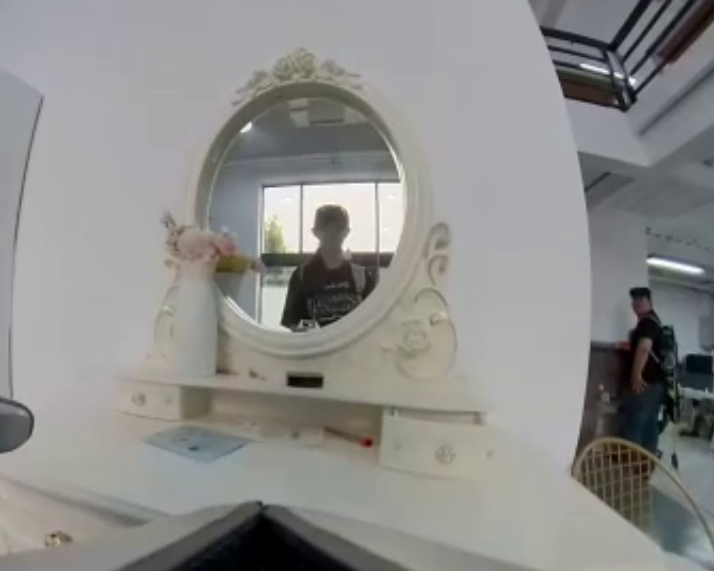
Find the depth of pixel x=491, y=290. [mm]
Around 655mm

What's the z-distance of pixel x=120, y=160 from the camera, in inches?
Around 28.8in

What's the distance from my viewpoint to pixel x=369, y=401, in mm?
Around 491mm

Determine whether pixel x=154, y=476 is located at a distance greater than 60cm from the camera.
No

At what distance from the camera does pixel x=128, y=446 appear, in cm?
Around 36.6cm

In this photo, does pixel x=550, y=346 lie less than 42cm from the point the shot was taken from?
No

